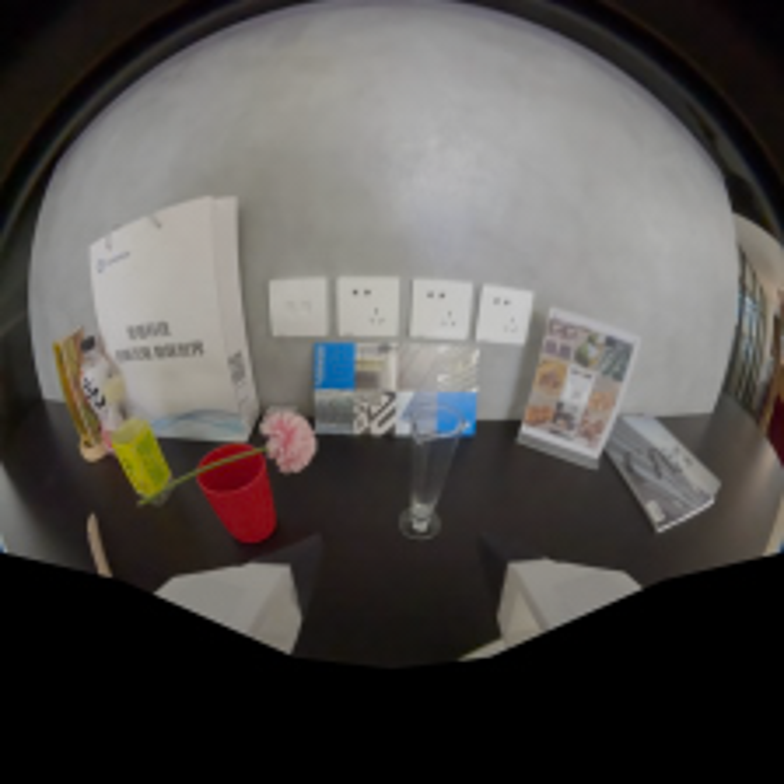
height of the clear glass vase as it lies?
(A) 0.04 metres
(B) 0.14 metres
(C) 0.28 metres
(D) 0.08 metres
B
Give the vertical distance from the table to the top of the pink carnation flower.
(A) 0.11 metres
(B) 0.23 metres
A
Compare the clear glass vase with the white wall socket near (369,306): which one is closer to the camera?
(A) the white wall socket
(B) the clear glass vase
B
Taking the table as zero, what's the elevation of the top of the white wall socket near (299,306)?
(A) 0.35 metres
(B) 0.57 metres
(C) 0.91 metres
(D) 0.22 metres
D
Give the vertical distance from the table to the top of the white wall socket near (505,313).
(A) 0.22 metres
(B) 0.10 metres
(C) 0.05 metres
A
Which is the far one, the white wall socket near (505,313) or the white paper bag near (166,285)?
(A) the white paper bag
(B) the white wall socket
B
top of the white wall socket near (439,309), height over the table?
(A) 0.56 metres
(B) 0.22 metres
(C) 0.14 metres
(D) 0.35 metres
B
